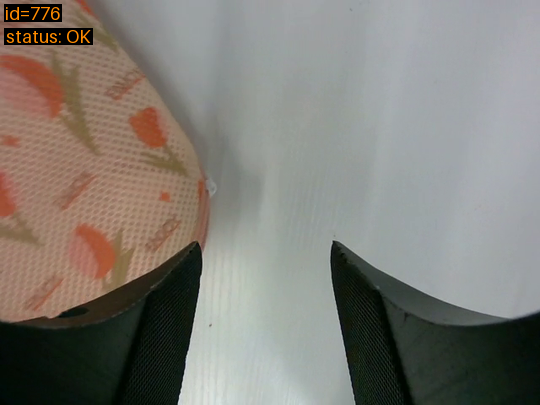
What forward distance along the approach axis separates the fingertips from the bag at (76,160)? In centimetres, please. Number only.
3.8

